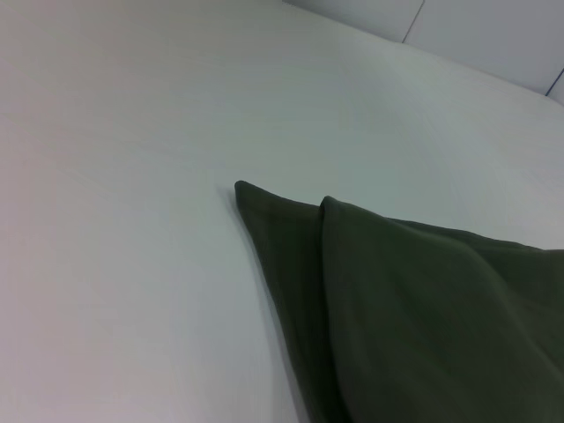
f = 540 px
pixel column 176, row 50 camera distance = 0.513m
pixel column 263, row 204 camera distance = 0.333m
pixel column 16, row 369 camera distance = 0.190m
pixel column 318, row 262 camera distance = 0.305m
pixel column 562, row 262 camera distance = 0.413m
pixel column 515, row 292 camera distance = 0.367m
